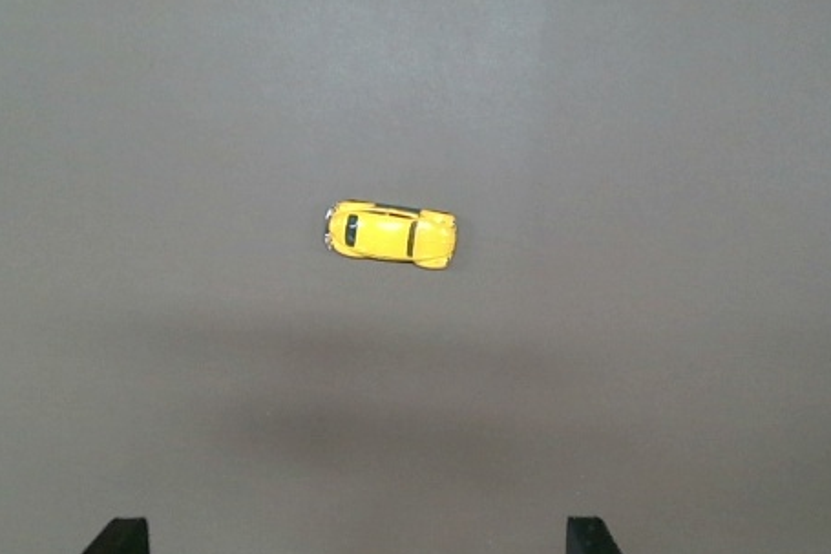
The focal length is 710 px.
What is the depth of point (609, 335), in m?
0.623
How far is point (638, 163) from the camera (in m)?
0.600
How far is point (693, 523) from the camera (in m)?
0.652
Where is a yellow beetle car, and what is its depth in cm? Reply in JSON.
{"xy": [364, 229], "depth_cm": 57.7}
